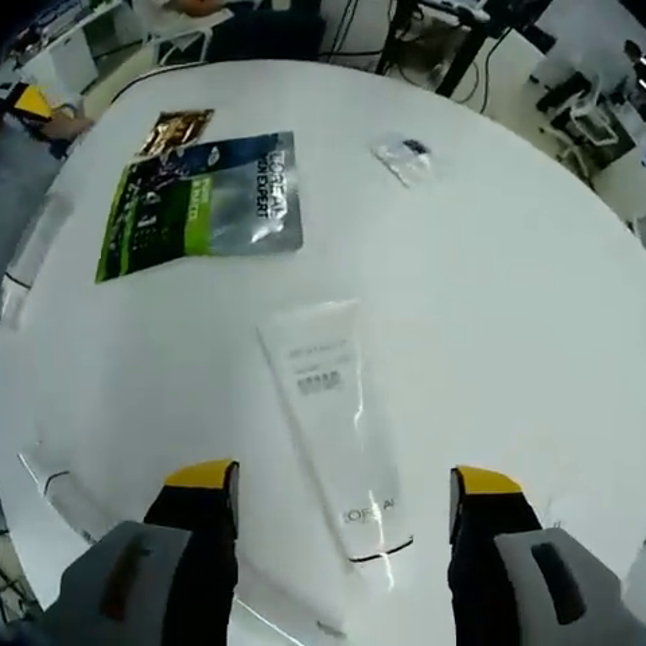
Question: Set the gripper width for the white tube @ (x=311, y=346): how wide is it?
A. 5.4 cm
B. 9.7 cm
Answer: A.

Question: What's the depth to the green packet @ (x=218, y=198)?
A. 9.2 cm
B. 17.1 cm
Answer: B.

Question: At what distance from the camera does the white tube @ (x=311, y=346) appear?
A. 16.9 cm
B. 11.7 cm
Answer: A.

Question: What's the straight distance from the green packet @ (x=218, y=198) over to the white tube @ (x=311, y=346)?
A. 4.6 cm
B. 12.3 cm
C. 7.6 cm
Answer: B.

